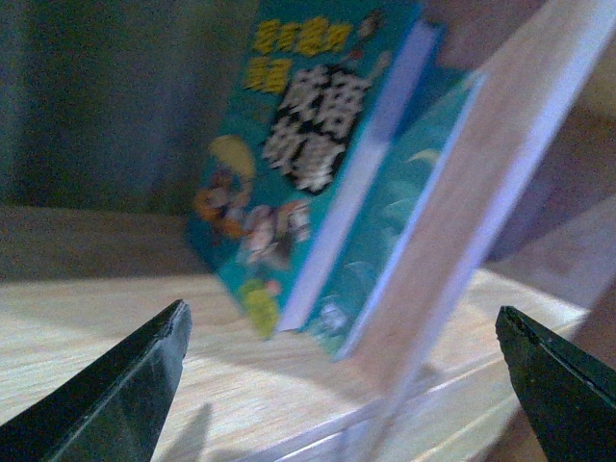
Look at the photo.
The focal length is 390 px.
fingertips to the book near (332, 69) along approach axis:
0.211 m
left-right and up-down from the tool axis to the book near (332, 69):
right 0.009 m / up 0.037 m
